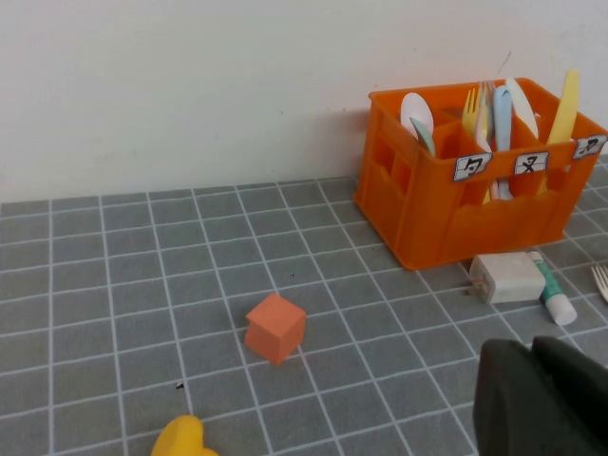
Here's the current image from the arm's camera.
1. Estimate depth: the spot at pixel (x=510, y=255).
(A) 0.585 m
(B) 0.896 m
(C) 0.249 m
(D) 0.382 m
A
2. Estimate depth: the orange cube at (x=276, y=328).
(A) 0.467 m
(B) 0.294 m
A
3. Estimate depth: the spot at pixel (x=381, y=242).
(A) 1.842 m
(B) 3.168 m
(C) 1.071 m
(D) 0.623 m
D
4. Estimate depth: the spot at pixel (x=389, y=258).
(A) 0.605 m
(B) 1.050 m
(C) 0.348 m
A
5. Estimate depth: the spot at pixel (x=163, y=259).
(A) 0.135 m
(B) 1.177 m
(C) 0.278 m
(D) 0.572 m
D
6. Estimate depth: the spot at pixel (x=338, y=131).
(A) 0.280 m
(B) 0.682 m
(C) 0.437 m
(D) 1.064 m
B
